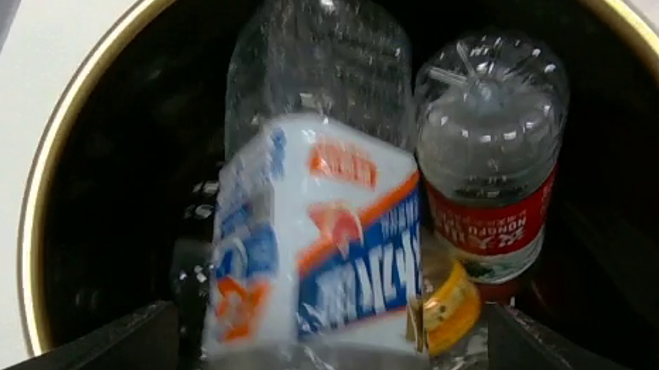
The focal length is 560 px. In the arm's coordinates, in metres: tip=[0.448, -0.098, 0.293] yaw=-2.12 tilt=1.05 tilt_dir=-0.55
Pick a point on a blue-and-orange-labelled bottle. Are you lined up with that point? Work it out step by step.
Blue-and-orange-labelled bottle: at (318, 212)
Spot straight below the gripper: (330, 316)
Gap right in the picture ≈ -0.003 m
Gap up in the picture ≈ 0.028 m
Picture right, in the arm's axes = (cos(yaw), sin(yaw)) = (cos(-2.12), sin(-2.12)) = (-0.522, -0.853)
Picture up, in the arm's axes = (-sin(yaw), cos(yaw)) = (0.853, -0.522)
Move = gap right × picture right + gap up × picture up = -0.003 × (-0.522, -0.853) + 0.028 × (0.853, -0.522) = (0.025, -0.012) m
Goal = tip + move = (0.448, -0.098) + (0.025, -0.012) = (0.473, -0.110) m
Length of the move = √(0.025² + (-0.012)²) = 0.028 m
Lined up (within 0.02 m)? 0.028 ≥ 0.02, so no
